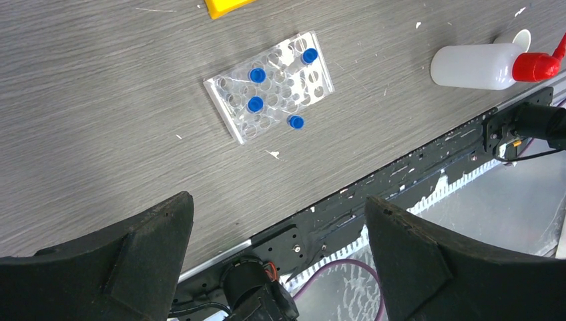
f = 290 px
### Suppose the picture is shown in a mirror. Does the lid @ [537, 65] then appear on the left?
yes

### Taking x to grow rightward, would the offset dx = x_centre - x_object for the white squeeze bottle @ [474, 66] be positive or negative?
negative

